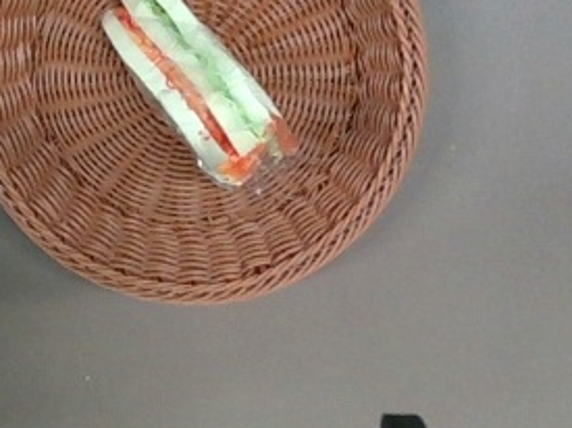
Tell me whether the basket at (x=17, y=136) is closer to the camera than the sandwich at (x=196, y=82). Reply YES or NO. -> NO.
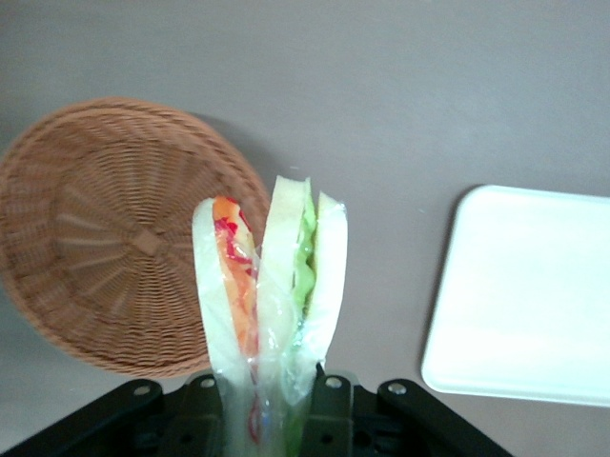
Tell me whether pixel (x=98, y=126) is closer to the camera than the sandwich at (x=272, y=295). Reply YES or NO. -> NO.
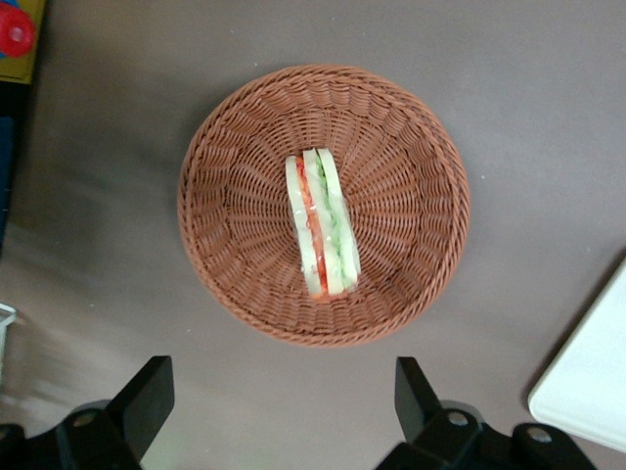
Tell me whether the tray at (x=591, y=393) is closer to the camera than the sandwich at (x=321, y=225). Reply YES or NO. -> NO.
